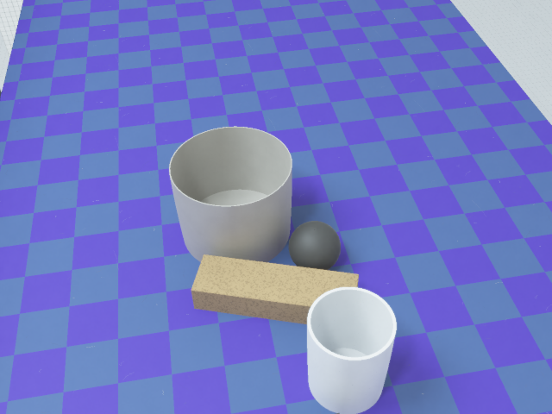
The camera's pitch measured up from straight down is 46°.
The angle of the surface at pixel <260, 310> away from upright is 0°.
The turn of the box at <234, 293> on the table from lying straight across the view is 11°.
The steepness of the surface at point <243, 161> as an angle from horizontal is 88°.
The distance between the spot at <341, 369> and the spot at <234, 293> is 16 centimeters.
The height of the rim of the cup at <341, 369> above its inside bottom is 9 centimeters.
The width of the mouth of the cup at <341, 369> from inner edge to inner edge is 7 centimeters.
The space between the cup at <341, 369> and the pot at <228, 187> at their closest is 13 centimeters.
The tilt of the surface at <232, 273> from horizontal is 0°.
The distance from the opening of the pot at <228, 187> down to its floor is 10 centimeters.
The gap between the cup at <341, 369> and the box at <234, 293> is 2 centimeters.
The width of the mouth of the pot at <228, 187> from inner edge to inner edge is 13 centimeters.
